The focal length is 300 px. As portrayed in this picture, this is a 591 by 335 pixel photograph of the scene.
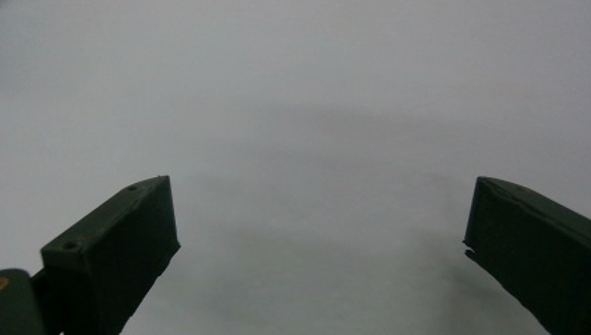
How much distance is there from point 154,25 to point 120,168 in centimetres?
10.9

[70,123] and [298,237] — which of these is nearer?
[298,237]

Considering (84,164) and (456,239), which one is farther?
(84,164)

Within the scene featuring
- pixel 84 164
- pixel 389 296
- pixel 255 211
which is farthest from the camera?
pixel 84 164

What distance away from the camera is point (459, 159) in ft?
0.432

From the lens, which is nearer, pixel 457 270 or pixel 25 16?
pixel 457 270

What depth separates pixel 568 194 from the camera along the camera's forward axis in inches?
4.68

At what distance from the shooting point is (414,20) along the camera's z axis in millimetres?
176

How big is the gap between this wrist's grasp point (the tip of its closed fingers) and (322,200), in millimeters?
20

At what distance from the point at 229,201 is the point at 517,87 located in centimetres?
14.8

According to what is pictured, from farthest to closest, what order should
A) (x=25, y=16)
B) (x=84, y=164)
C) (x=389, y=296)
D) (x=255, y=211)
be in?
(x=25, y=16)
(x=84, y=164)
(x=255, y=211)
(x=389, y=296)

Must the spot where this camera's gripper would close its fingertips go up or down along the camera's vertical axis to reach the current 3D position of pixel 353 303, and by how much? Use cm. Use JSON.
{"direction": "down", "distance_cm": 4.4}

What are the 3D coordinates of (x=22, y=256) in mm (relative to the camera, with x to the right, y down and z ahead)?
(-119, 39, 131)

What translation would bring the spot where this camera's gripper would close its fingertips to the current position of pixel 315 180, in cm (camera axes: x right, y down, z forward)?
(0.0, -0.1, 2.3)

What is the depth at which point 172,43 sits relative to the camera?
0.621ft

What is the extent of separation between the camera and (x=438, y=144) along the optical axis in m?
0.137

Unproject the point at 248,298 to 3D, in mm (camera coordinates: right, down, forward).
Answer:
(-18, 50, 115)

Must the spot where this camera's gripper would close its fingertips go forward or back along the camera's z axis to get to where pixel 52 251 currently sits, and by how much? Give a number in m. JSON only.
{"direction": "back", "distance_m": 0.056}

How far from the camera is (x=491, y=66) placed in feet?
0.504

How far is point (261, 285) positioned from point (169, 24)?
17.7 centimetres

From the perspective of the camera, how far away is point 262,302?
114mm

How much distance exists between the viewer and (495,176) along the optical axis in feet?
0.416

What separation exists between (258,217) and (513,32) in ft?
0.548

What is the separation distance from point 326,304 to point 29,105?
0.650ft

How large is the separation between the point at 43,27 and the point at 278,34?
0.171m

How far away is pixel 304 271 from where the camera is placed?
0.118 meters

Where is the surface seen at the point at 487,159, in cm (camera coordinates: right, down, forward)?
(8.3, -0.3, 13.0)
